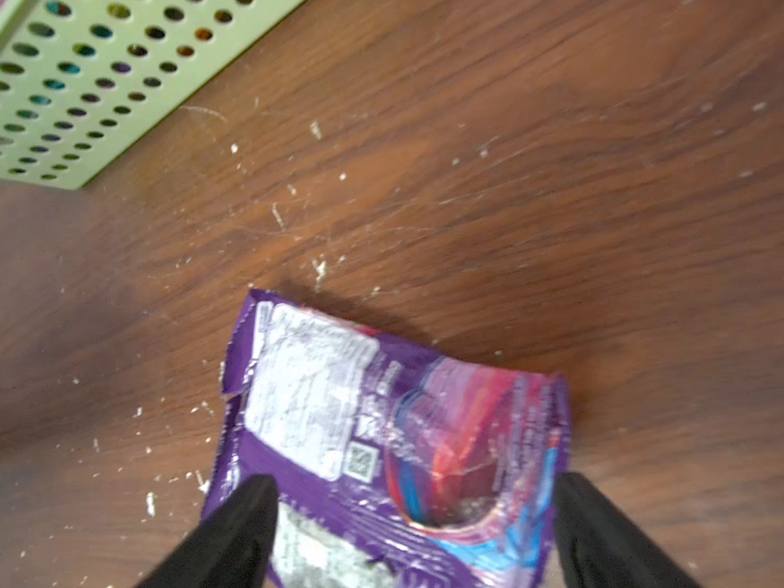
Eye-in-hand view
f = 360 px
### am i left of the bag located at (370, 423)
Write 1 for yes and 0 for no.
0

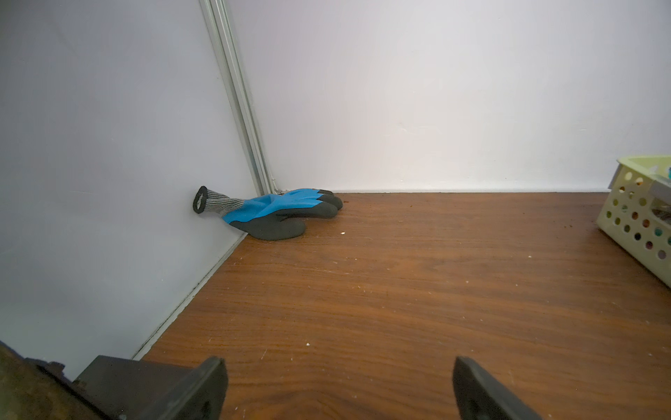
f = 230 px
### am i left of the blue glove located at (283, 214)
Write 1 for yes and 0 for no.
0

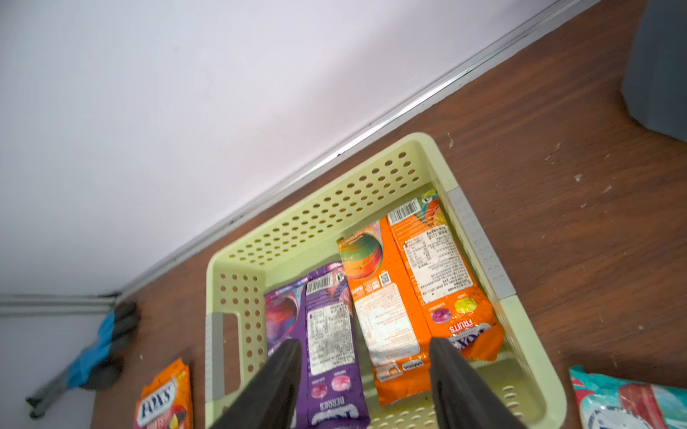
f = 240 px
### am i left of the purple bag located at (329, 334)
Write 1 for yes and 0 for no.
0

